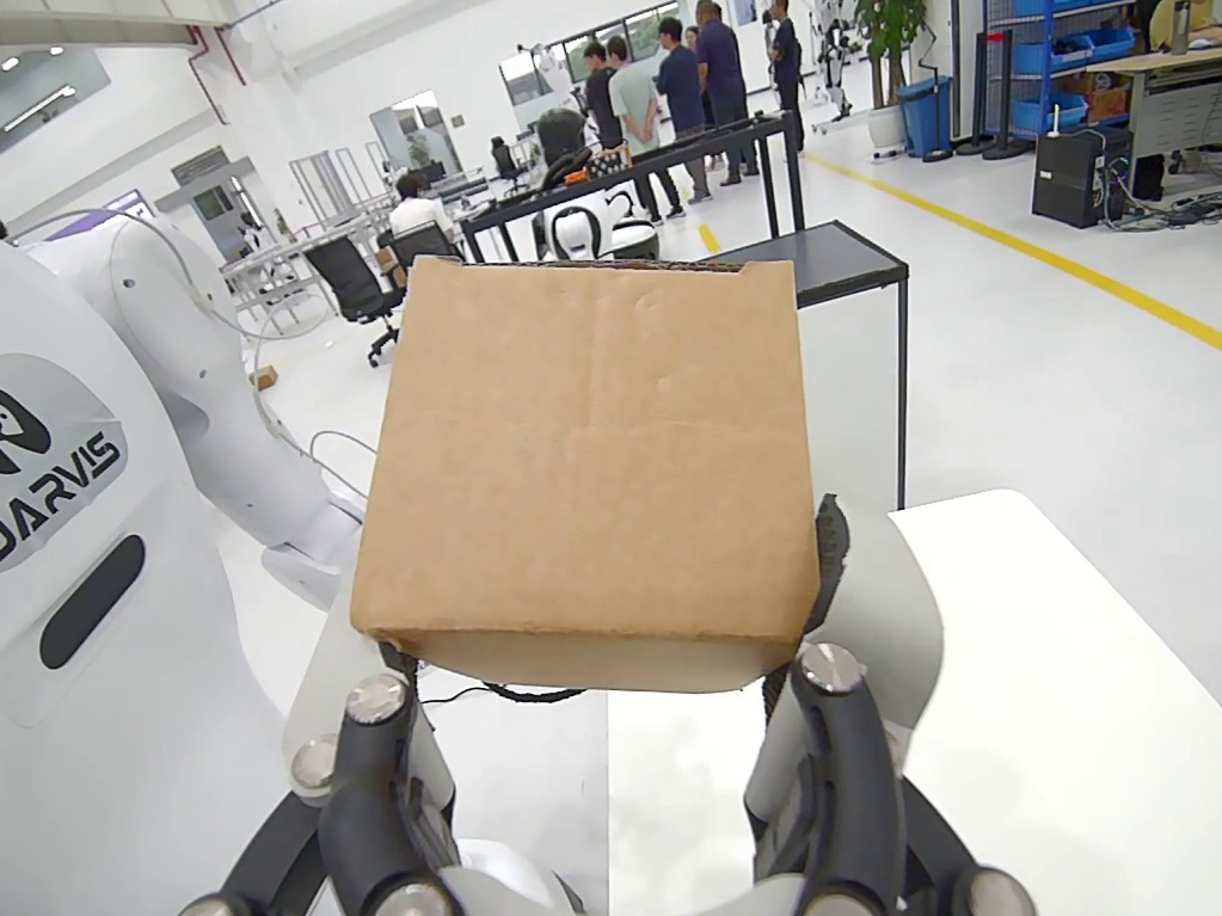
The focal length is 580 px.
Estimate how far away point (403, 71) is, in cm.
543.6
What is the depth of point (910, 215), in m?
4.024
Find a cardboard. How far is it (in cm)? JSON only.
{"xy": [591, 505], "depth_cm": 10.2}
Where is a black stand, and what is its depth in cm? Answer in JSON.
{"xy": [978, 142], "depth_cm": 456.1}
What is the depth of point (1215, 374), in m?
1.910
